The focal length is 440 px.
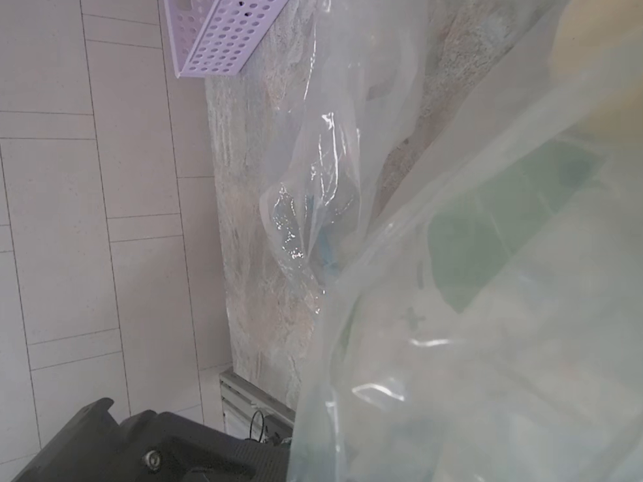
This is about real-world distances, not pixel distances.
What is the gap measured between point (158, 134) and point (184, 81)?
107 millimetres

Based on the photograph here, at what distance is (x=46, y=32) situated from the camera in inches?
27.89

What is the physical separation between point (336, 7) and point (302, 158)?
0.491 ft

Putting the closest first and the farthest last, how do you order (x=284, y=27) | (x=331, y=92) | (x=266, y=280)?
1. (x=331, y=92)
2. (x=284, y=27)
3. (x=266, y=280)

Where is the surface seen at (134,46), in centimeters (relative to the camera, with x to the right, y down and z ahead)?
(-32.4, -31.4, 77.6)

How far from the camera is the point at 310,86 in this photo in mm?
482

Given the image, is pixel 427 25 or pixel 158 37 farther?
pixel 158 37

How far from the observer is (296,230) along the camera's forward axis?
0.54 m

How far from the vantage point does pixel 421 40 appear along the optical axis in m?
0.34

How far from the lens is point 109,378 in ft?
2.47

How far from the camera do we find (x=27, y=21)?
0.69 m

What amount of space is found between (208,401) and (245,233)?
35.2 centimetres

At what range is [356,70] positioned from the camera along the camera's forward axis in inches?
16.18

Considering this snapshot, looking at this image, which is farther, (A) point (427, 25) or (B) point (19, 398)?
(B) point (19, 398)

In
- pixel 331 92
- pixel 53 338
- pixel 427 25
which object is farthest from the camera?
pixel 53 338

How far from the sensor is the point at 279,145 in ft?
1.83

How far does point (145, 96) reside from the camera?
78.5 cm

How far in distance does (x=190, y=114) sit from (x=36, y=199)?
287mm

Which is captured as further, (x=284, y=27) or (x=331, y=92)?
(x=284, y=27)

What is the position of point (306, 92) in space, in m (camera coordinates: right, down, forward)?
(-0.017, -0.152, 0.490)

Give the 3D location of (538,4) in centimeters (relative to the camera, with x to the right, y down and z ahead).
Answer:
(13.0, -13.2, 26.2)

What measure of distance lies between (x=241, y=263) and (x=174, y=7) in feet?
1.15

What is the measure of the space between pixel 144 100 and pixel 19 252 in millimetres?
306
